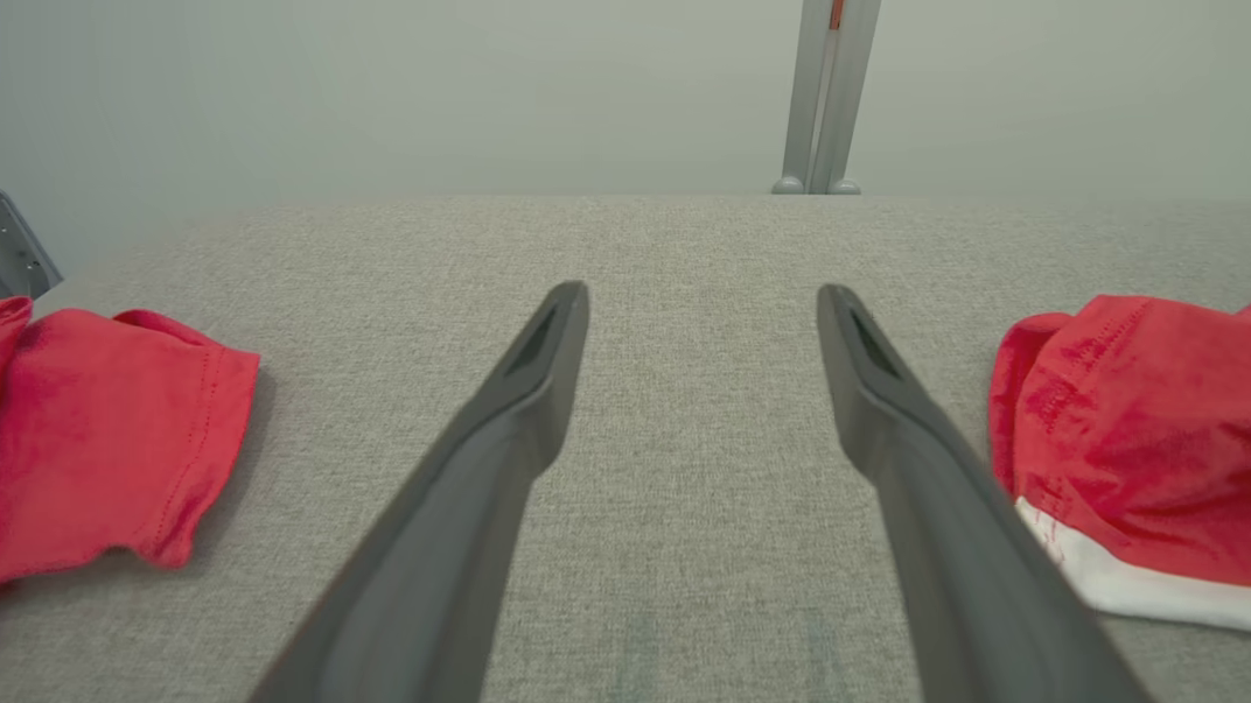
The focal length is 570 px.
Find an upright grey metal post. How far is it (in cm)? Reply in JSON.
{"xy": [831, 46], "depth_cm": 61.2}
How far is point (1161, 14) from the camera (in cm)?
59.2
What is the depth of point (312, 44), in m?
0.585
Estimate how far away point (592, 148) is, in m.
0.666
